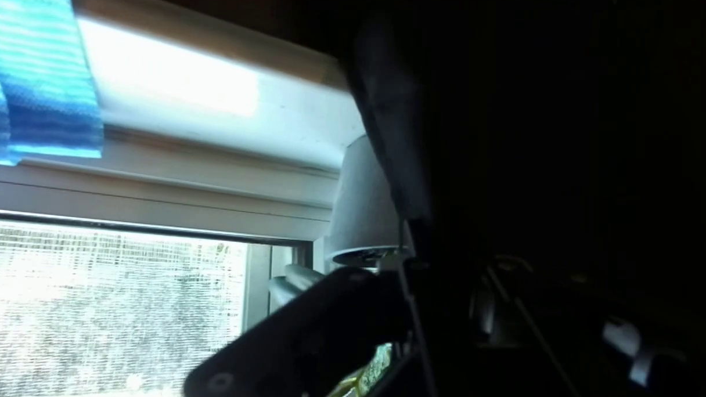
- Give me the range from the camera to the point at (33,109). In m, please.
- 0.193 m
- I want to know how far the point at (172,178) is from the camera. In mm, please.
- 243 mm
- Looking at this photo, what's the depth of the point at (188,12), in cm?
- 17.0 cm
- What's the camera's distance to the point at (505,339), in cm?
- 10.7 cm
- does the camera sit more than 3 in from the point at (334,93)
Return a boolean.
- True
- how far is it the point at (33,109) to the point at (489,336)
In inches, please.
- 8.3 in
